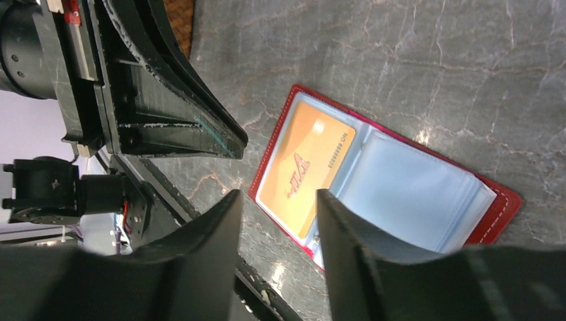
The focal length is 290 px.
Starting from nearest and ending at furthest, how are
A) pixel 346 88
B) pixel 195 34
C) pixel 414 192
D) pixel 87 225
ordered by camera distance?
pixel 414 192 < pixel 346 88 < pixel 195 34 < pixel 87 225

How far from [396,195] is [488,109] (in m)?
0.060

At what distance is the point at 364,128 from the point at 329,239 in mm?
87

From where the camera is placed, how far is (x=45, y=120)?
0.625 metres

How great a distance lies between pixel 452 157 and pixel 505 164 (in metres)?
0.022

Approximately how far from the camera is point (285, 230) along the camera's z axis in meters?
0.216

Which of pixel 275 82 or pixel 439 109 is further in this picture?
pixel 275 82

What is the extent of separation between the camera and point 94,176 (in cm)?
43.8

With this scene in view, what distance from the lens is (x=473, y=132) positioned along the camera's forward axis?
0.141m

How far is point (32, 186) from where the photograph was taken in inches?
14.30

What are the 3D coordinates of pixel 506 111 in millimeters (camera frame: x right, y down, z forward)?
(104, -23, 132)

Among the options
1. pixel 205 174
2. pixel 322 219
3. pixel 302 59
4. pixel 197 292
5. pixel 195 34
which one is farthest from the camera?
pixel 195 34

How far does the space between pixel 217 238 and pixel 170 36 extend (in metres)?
0.144

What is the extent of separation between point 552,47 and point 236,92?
22.6 cm

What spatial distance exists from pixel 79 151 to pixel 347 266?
16.6 centimetres

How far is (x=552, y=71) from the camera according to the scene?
0.399 ft

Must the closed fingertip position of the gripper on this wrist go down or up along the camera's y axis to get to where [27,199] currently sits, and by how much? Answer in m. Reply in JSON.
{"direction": "down", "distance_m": 0.030}

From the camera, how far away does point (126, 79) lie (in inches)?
6.80

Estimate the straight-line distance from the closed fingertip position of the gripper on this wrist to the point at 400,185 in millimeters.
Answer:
66

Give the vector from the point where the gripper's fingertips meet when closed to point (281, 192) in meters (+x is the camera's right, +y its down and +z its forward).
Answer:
(0.001, 0.006, 0.069)

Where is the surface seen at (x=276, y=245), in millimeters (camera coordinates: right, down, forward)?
(-4, 68, 235)

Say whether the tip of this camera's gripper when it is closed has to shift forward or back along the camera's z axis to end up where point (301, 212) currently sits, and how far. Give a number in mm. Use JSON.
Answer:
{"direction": "forward", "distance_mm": 55}

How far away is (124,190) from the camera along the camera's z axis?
0.456 m

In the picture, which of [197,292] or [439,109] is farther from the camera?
[439,109]

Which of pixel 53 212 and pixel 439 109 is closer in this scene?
pixel 439 109

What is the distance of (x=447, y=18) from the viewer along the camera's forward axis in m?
0.151

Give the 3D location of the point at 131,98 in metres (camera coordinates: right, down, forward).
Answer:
(-0.095, -0.040, 0.181)
